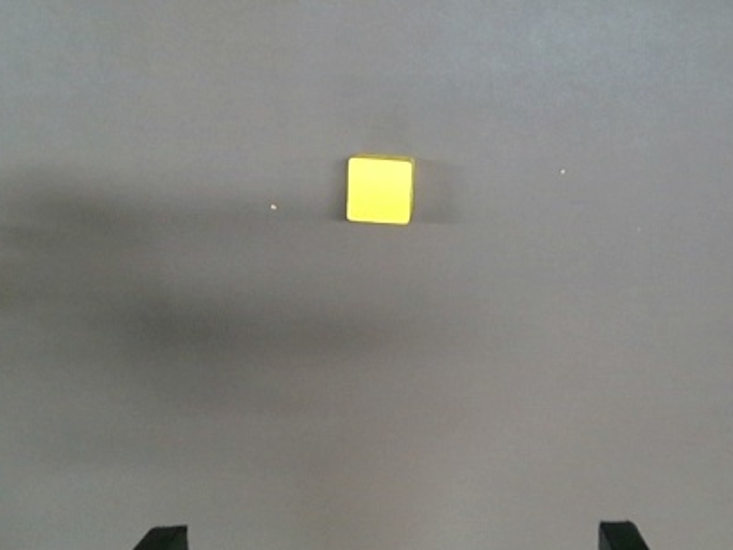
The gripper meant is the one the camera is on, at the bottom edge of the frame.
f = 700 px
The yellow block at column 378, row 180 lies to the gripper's left.
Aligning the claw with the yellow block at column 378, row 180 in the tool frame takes 0.034 m left and 0.095 m up.
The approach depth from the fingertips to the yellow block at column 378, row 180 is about 0.389 m.
